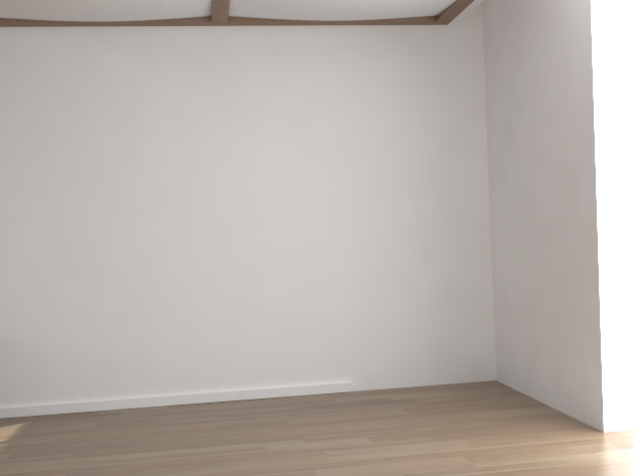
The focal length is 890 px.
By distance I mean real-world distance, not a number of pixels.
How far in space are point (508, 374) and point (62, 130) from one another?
3.23m

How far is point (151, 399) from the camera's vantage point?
5731 millimetres

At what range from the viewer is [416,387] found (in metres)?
5.90

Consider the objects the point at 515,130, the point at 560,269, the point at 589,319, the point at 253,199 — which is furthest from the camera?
the point at 253,199

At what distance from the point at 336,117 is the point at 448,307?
1.47 meters

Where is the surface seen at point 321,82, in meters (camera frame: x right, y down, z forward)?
(0.03, -1.01, 5.89)

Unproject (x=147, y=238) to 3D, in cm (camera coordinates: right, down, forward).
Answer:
(-108, 0, 576)

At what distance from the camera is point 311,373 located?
5873 millimetres

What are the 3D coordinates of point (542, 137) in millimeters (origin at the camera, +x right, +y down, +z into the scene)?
(1276, -568, 5012)

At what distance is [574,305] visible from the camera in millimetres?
4651

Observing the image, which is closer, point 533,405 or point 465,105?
point 533,405

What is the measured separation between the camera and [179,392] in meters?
5.77

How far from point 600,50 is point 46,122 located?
3.34m

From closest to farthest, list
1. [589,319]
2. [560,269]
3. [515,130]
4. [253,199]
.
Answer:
[589,319], [560,269], [515,130], [253,199]

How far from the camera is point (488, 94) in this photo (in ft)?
19.5

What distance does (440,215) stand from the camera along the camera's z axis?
5.98 m

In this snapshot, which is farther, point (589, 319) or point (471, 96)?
point (471, 96)

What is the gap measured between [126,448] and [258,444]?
685mm

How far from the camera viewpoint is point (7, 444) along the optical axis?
4.86 meters

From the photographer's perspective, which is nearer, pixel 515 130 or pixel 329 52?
pixel 515 130

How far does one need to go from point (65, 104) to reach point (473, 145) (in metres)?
2.64

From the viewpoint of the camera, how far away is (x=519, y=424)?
4628 mm

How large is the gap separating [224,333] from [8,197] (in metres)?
1.57
